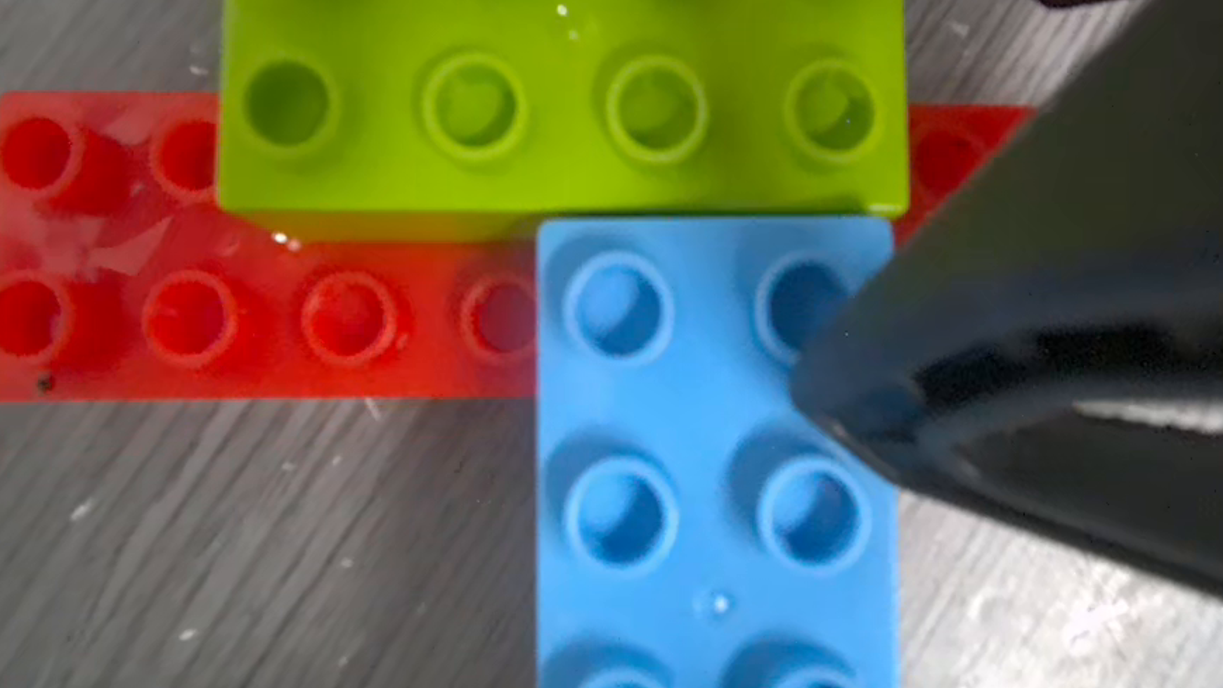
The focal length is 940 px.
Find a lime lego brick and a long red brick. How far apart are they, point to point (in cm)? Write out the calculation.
Lime lego brick: pixel (563, 33), depth ≈ 8.4 cm
Long red brick: pixel (234, 317), depth ≈ 9.4 cm
Difference across the image ≈ 4.2 cm
Depth difference = 9.4 - 8.4 = 1.0 cm
Straight-line distance = √(difference across the image² + depth difference²) = √(4.2² + 1.0²) = 4.3 cm
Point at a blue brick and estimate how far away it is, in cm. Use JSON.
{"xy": [716, 594], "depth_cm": 8.1}
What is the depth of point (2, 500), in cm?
11.5
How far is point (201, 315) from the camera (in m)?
0.098
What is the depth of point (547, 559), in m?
0.080
